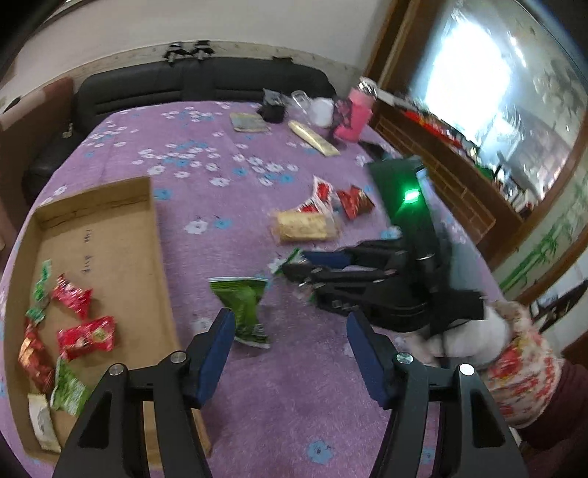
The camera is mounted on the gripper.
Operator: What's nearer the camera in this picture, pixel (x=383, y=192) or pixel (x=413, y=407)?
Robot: pixel (x=413, y=407)
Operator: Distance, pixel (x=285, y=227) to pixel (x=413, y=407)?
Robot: 23.4 centimeters
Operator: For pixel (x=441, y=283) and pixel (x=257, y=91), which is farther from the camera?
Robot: pixel (x=257, y=91)
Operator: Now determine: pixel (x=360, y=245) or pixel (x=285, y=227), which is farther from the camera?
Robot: pixel (x=285, y=227)
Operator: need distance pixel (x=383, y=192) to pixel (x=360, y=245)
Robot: 11.6 centimeters
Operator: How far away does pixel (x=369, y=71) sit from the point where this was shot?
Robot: 117.8 centimeters
